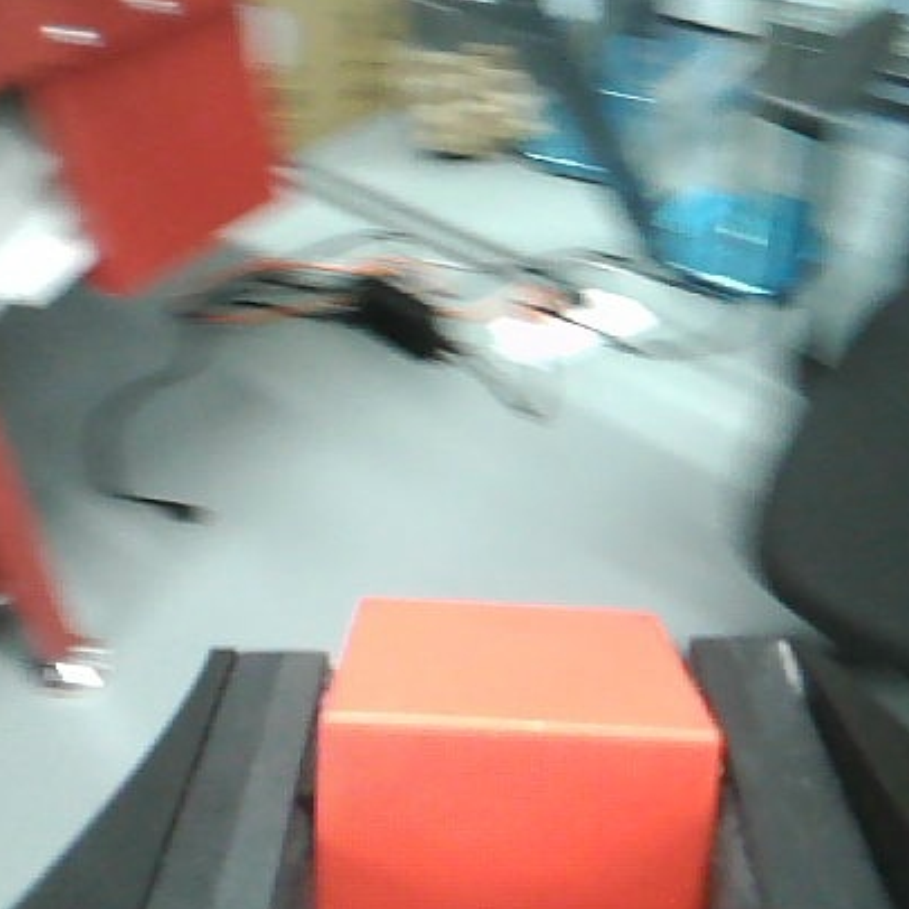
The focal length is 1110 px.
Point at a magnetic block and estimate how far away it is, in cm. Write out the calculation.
Position in the image: (518, 762)
Edges: (319, 795), (717, 795)
Size in the image = 717 - 319 = 398 px
Actual size ~ 3.3 cm
Depth = focal length * actual size / size in the image = 1110 * 3.3 / 398 = 9.2 cm
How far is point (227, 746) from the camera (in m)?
0.092
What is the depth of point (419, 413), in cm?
170.2
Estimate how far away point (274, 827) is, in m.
0.083
